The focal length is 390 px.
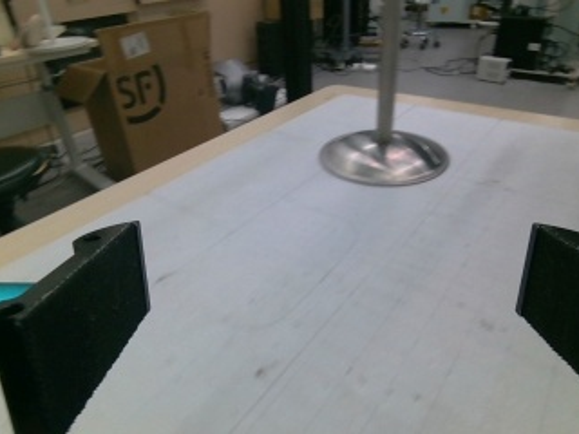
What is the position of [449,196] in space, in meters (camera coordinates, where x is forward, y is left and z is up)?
(0.385, -0.158, 0.021)

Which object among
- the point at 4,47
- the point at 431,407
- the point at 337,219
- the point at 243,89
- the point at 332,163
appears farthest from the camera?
the point at 243,89

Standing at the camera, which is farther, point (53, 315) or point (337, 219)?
point (337, 219)

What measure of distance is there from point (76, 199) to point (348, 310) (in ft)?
5.755

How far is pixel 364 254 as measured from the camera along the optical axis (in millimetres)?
319

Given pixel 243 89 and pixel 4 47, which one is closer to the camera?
pixel 4 47

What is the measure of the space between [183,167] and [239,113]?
2087mm

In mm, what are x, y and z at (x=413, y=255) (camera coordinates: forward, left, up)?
(312, -99, -31)

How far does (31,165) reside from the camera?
101.7 cm

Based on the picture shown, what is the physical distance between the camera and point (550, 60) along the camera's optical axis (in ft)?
9.338

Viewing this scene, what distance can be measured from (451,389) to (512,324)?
0.228 feet

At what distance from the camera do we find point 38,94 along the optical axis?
5.746 ft

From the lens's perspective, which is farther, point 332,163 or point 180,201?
point 332,163

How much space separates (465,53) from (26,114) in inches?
138.07

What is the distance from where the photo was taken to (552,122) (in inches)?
22.32

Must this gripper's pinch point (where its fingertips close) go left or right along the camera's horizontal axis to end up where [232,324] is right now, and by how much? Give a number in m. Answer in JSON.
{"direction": "left", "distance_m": 0.049}

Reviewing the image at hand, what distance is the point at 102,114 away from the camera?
1.650 meters

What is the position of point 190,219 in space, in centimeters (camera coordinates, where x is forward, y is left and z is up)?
(37.8, 9.5, -0.3)

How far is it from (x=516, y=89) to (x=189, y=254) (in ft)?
9.887

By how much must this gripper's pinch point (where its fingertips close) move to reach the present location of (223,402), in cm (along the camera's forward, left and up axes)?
(10.5, 4.7, -9.6)

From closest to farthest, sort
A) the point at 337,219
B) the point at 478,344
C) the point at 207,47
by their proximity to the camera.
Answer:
the point at 478,344, the point at 337,219, the point at 207,47

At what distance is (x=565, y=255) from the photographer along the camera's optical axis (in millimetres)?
80

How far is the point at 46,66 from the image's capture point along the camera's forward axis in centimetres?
168.0

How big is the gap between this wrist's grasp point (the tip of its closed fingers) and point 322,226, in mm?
241

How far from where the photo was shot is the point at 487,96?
2594mm

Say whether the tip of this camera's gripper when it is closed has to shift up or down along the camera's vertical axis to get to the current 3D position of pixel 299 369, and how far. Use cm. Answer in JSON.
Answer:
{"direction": "down", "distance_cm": 8.3}

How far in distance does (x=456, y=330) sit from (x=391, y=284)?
5.4 cm
